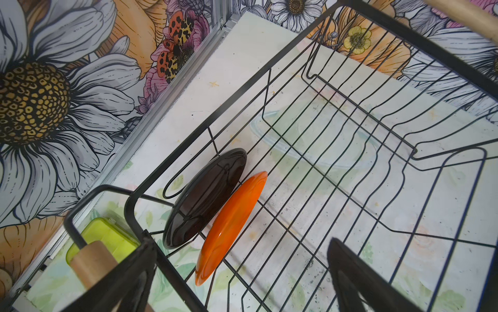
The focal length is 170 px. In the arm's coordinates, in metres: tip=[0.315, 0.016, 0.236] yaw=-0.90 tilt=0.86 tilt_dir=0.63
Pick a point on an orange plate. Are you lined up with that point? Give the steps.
Orange plate: pixel (230, 220)
Spot straight below the gripper: (233, 235)
Gap right in the image ≈ -0.006 m
Gap up in the image ≈ 0.019 m
Image right, in the arm's axes = (cos(yaw), sin(yaw)) = (cos(-0.90), sin(-0.90)) = (0.622, -0.783)
Image up, in the arm's axes = (-sin(yaw), cos(yaw)) = (0.783, 0.622)
Move = gap right · image right + gap up · image up = -0.006 · (0.622, -0.783) + 0.019 · (0.783, 0.622) = (0.011, 0.017) m
Target = tip + move = (0.315, 0.016) + (0.011, 0.017) = (0.326, 0.033) m
Distance to move = √(0.011² + 0.017²) = 0.02025 m
Lined up (within 0.02 m)? 0.02025 ≥ 0.02, so no
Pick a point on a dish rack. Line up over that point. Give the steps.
Dish rack: pixel (369, 153)
Spot straight below the gripper: (233, 235)
Gap right in the image ≈ 0.271 m
Gap up in the image ≈ 0.141 m
Image right, in the arm's axes = (cos(yaw), sin(yaw)) = (cos(-0.90), sin(-0.90)) = (0.622, -0.783)
Image up, in the arm's axes = (-sin(yaw), cos(yaw)) = (0.783, 0.622)
Move = gap right · image right + gap up · image up = 0.271 · (0.622, -0.783) + 0.141 · (0.783, 0.622) = (0.279, -0.124) m
Target = tip + move = (0.315, 0.016) + (0.279, -0.124) = (0.594, -0.108) m
Distance to move = √(0.279² + (-0.124)²) = 0.305 m
Lined up already (within 0.02 m)? 0.305 ≥ 0.02, so no
